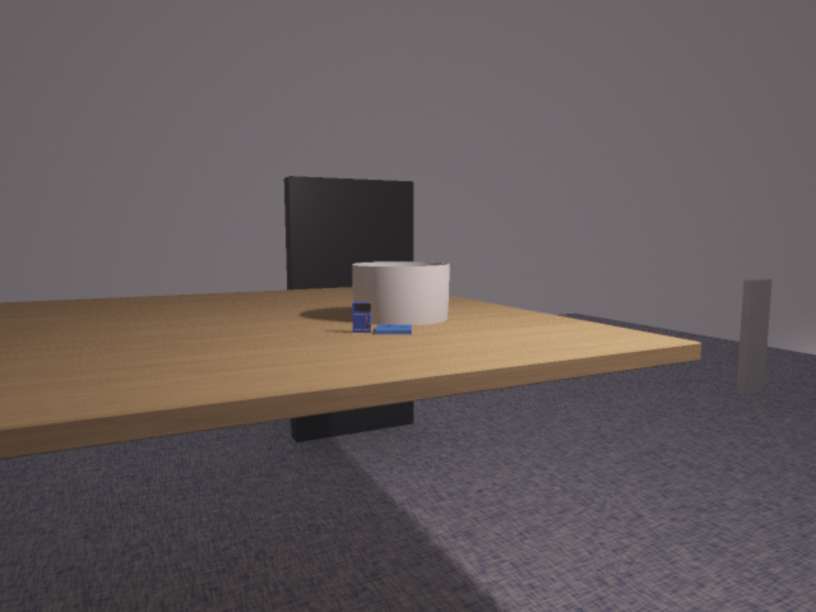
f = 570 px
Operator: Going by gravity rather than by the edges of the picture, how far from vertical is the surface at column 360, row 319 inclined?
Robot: 0°.
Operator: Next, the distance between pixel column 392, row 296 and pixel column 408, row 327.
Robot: 8.8 cm.
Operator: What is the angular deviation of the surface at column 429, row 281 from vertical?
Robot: 0°.
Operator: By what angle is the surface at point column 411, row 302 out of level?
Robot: 88°.
